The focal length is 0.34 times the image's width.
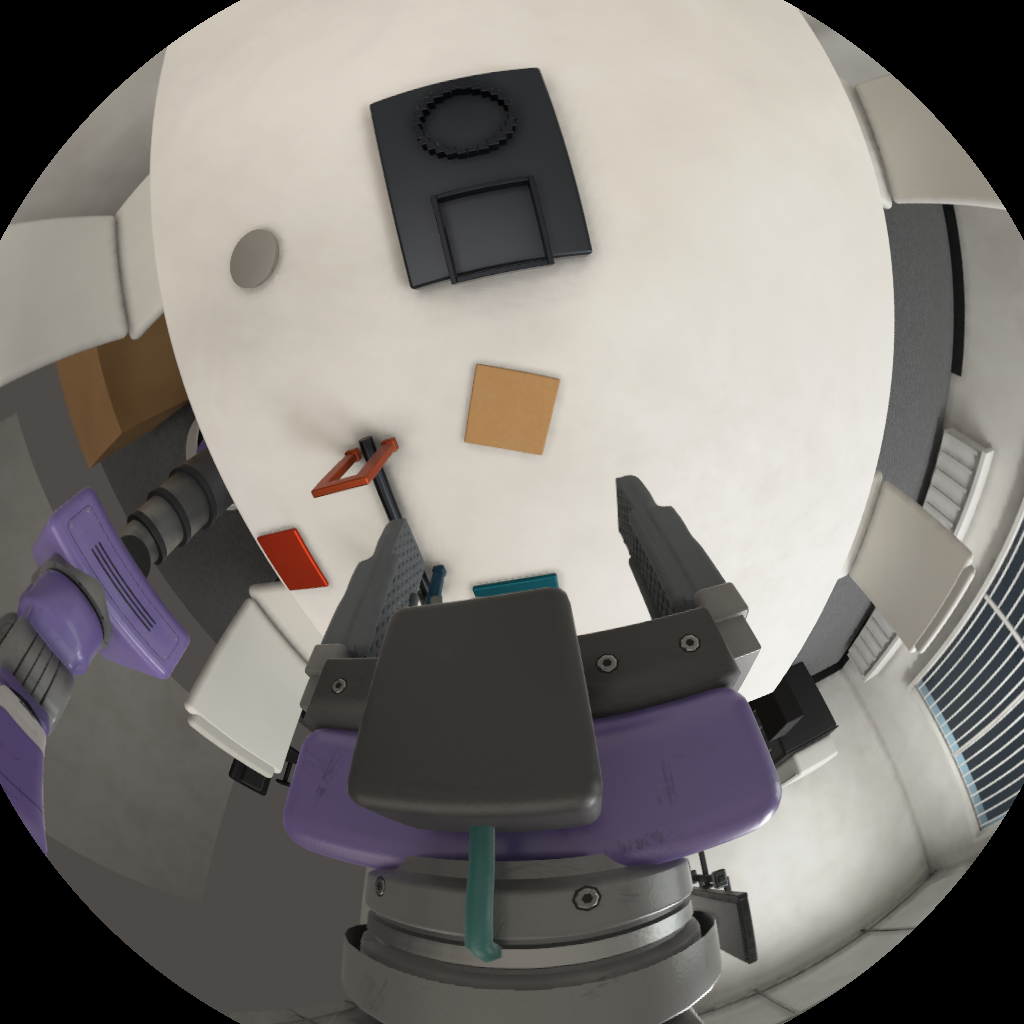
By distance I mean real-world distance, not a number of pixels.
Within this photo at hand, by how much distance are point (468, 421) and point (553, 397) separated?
85mm

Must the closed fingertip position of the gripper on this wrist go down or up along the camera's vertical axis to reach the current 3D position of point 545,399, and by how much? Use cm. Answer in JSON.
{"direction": "up", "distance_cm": 11.2}

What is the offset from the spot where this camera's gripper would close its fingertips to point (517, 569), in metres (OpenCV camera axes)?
(0.006, 0.066, 0.274)

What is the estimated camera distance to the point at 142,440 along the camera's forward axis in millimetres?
1009

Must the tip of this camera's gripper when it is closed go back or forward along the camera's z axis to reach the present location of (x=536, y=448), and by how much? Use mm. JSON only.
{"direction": "forward", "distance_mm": 186}

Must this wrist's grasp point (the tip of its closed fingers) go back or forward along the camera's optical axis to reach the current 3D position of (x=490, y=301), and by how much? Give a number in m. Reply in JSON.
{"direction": "forward", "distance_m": 0.115}

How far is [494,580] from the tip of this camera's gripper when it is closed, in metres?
0.29

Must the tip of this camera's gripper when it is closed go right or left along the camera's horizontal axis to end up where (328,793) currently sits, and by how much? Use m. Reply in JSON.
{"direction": "left", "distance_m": 0.036}

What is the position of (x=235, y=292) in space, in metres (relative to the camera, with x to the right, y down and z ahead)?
(-0.299, -0.237, 0.239)

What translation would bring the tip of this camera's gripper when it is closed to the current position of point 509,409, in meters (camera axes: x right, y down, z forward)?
(-0.003, -0.103, 0.165)

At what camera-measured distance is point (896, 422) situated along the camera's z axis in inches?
39.17

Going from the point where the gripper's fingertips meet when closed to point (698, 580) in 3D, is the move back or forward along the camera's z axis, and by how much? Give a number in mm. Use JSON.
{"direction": "back", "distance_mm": 72}

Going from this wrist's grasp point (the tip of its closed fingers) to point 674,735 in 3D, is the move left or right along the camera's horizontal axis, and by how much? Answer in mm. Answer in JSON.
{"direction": "right", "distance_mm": 26}

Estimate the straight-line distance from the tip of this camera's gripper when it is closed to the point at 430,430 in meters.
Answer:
0.21

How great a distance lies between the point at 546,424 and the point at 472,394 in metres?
0.08

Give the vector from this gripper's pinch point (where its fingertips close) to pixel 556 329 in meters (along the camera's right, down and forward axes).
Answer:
(0.040, -0.172, 0.129)

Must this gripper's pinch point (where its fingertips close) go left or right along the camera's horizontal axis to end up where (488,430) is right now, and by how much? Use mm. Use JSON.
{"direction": "left", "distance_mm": 24}

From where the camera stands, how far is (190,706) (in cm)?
51.7

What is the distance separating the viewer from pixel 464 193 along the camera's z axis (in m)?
0.20

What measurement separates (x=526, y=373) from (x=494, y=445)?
0.08m
